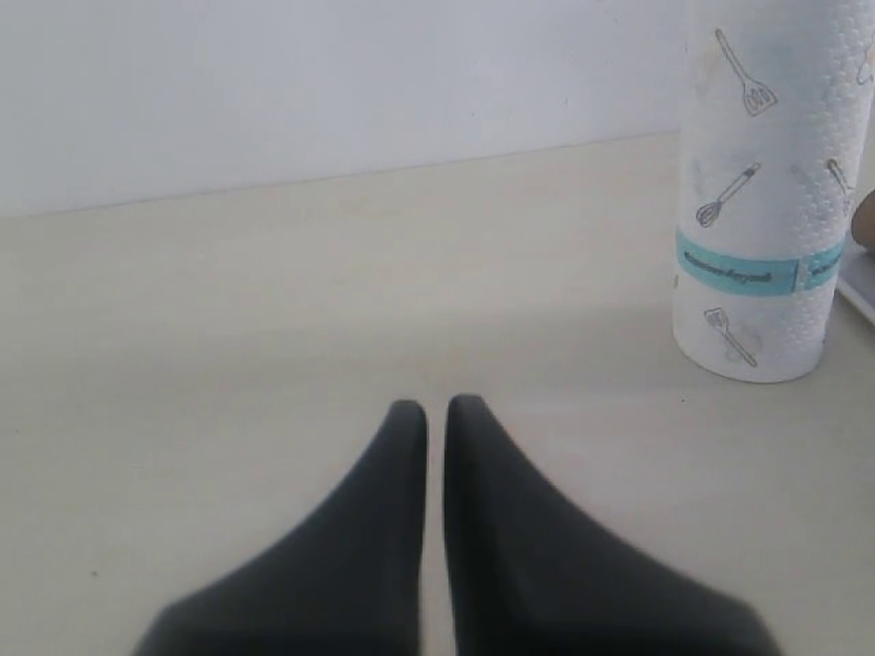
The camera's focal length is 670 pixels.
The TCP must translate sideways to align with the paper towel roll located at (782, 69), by 14 cm right.
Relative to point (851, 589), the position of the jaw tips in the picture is higher.
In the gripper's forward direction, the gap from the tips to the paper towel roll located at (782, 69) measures 20 cm.
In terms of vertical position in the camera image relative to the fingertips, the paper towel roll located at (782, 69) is further up.
